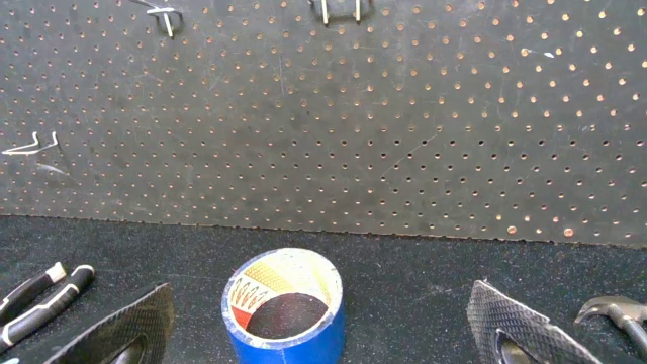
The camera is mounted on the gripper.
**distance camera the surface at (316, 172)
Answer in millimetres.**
351

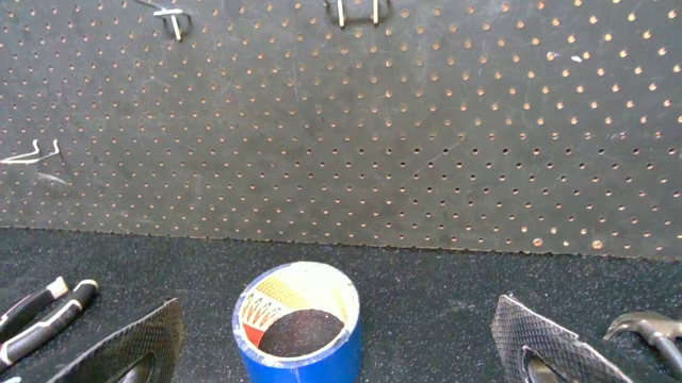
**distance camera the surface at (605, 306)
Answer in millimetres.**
278

